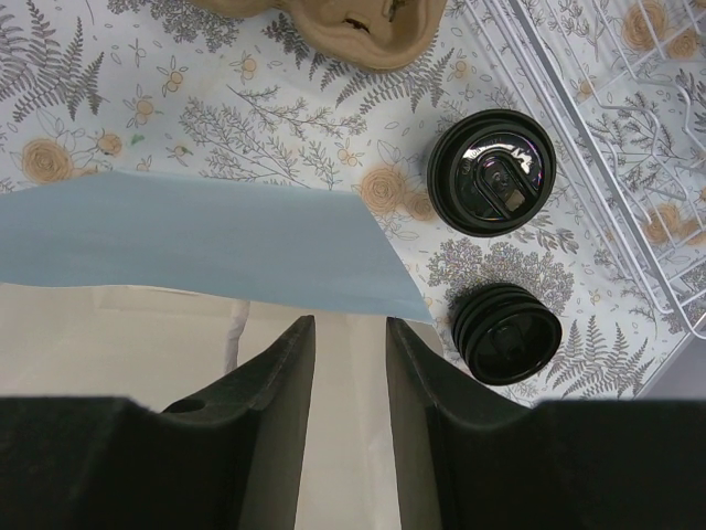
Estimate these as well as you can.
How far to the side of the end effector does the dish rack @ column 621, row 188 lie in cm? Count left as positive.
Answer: -25.8
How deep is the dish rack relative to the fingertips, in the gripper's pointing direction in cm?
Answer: 24.5
